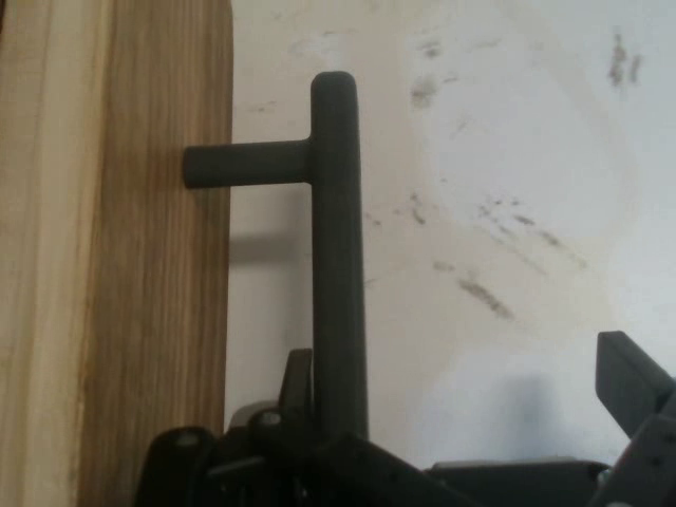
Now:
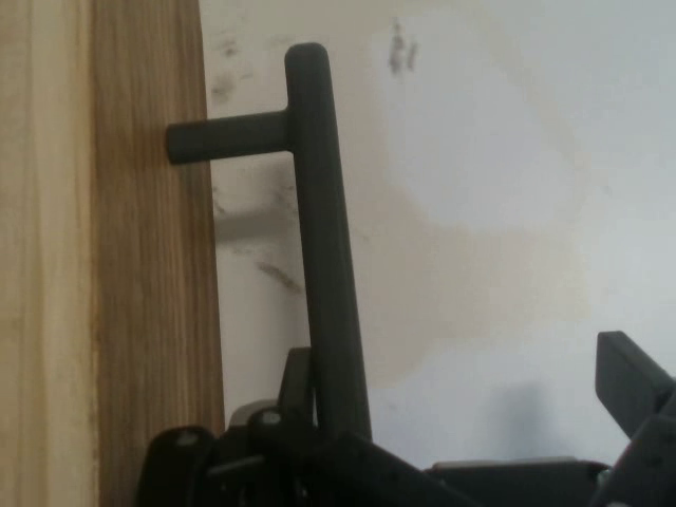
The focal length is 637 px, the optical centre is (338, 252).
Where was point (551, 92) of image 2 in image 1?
out of view
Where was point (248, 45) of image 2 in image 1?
[453, 48]
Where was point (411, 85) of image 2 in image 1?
[635, 100]
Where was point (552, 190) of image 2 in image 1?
out of view
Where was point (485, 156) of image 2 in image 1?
out of view
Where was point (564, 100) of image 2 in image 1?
out of view
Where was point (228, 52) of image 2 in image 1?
[430, 54]
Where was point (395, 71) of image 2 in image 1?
[617, 84]
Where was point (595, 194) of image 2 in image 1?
out of view
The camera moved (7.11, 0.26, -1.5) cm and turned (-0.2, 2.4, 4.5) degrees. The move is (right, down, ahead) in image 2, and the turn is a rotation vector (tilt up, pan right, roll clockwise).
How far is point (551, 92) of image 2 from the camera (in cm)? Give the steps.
Match in image 1: out of view, so can't triangulate
Depth by eye ≈ 27.1 cm
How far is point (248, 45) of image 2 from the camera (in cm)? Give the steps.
Match in image 1: (453, 48)
Lens distortion: small
With the camera's turn undone = (453, 48) rotated by (0.2, -2.4, -4.5) degrees = (409, 39)
Shift in x = 409 − 248 = 161 px
Pixels from centre = 409 − 338 = 71 px
Depth = (focal length × move right − pixels from centre × move ahead) / shift = (637 × 7.11 − 71 × (-1.5)) / 161 = (4529.07 − (-106.5)) / 161 = 4635.57 / 161 = 28.8 cm
